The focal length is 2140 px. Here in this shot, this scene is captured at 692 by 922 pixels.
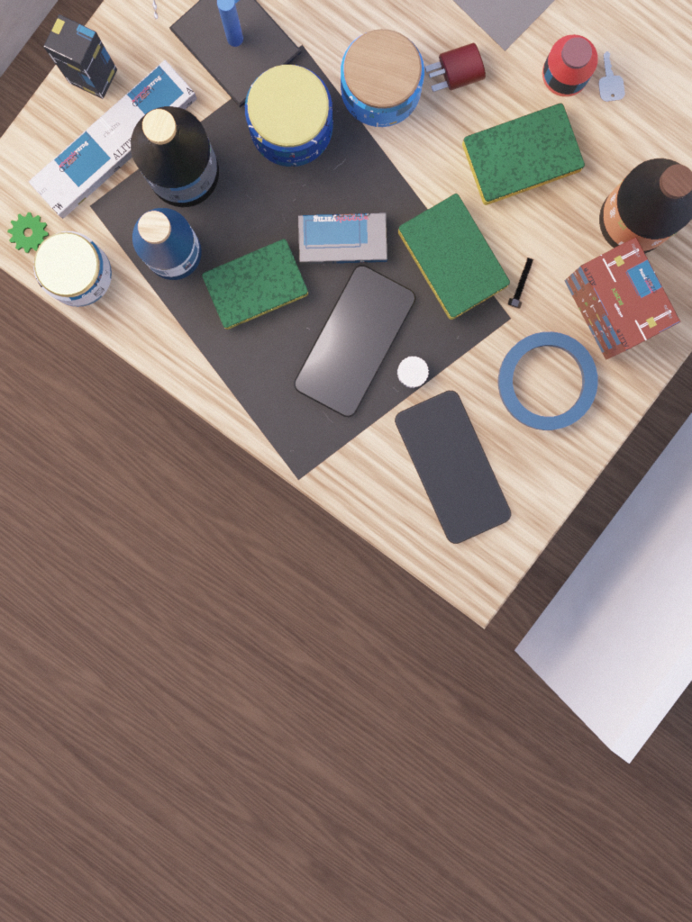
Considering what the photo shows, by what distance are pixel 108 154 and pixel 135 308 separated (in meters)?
0.165

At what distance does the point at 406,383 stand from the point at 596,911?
0.973 meters

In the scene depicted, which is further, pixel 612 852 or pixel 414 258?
pixel 612 852

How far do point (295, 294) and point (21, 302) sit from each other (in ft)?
2.452

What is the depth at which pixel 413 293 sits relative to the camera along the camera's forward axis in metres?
2.274

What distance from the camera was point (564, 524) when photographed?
288.7 centimetres

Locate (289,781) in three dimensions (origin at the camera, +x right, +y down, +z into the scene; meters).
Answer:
(-0.076, 0.433, 2.885)

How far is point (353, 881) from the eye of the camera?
9.461 feet

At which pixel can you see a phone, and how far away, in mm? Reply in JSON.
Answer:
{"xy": [354, 340], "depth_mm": 2273}

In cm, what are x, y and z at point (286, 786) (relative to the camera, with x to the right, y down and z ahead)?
(-8.1, 43.9, 288.5)

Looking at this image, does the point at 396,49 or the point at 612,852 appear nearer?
the point at 396,49

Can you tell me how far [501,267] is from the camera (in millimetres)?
2244

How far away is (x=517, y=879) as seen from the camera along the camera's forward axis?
2.884m

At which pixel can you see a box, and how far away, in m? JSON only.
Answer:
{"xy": [621, 299], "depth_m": 2.117}

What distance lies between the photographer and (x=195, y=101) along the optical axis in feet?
7.492

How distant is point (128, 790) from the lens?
2.885 metres

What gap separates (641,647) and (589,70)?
0.602 m

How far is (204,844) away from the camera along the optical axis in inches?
113.55
